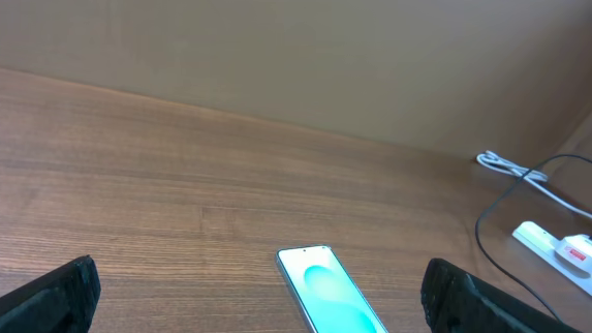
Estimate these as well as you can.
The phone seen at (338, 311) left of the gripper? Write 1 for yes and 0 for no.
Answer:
0
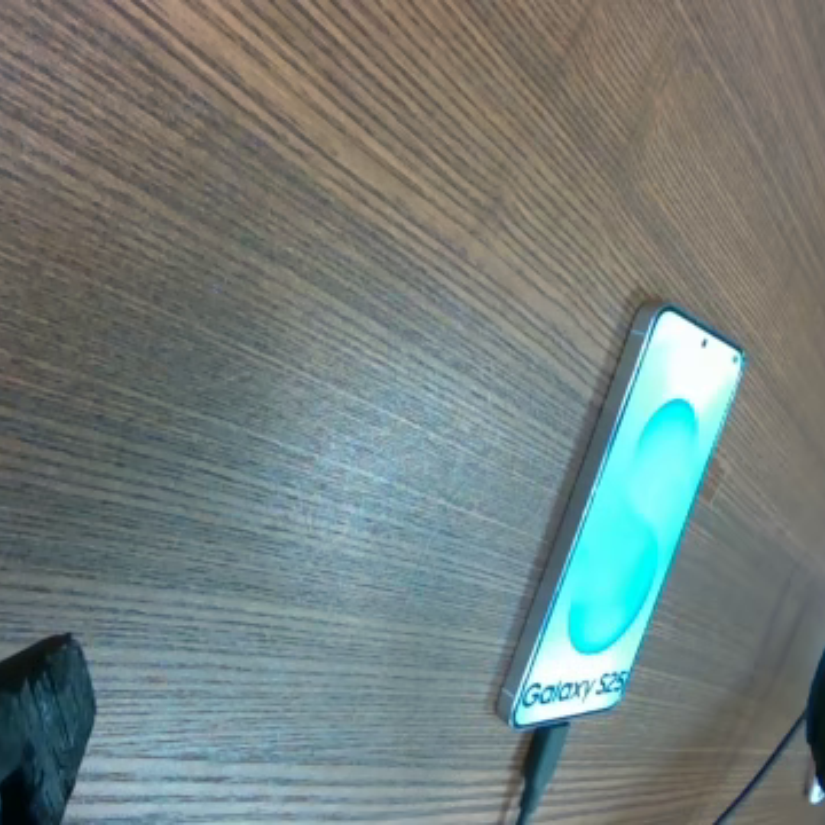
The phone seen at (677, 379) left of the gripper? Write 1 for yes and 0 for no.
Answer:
0
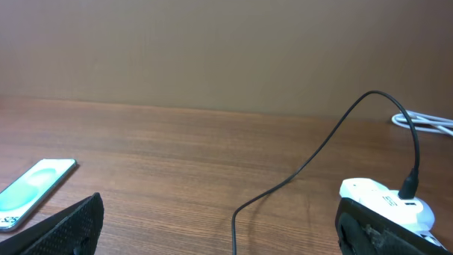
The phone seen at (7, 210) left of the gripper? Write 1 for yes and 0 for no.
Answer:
1
